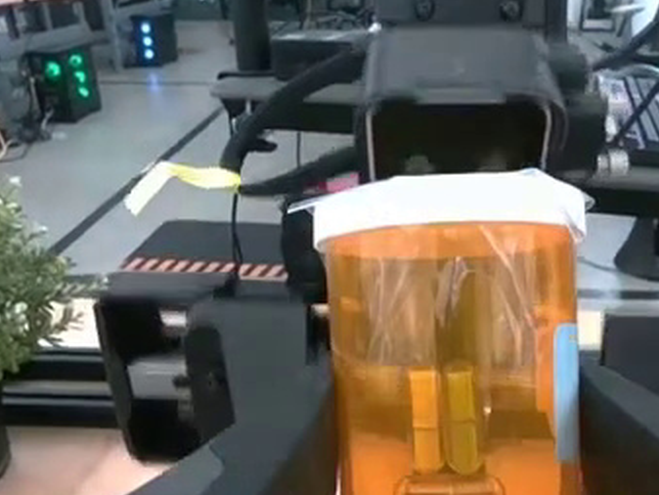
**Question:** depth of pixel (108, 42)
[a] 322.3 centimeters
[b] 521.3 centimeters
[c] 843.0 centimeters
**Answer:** b

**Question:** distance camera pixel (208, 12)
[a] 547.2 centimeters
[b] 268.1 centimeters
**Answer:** a

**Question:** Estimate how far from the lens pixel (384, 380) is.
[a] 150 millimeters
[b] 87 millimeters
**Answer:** b

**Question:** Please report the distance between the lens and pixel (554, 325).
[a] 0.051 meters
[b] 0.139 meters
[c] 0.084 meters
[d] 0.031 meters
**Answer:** c

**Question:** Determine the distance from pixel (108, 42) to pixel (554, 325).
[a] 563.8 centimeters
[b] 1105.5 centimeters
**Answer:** a

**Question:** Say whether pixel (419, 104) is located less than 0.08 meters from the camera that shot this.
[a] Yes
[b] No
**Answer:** b

